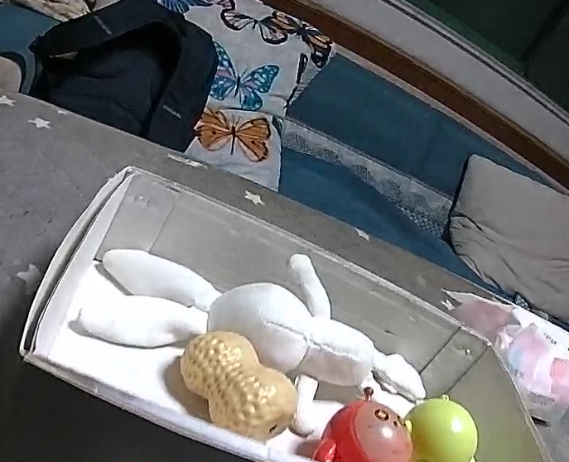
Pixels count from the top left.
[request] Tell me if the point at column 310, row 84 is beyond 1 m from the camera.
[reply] Yes.
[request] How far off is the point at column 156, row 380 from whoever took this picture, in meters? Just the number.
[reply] 0.31
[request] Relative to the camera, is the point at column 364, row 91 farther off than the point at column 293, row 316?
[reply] Yes.
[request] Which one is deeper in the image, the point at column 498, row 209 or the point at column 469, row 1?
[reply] point at column 469, row 1
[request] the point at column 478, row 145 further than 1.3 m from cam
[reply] Yes.
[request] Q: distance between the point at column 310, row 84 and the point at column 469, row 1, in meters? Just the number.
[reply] 1.18
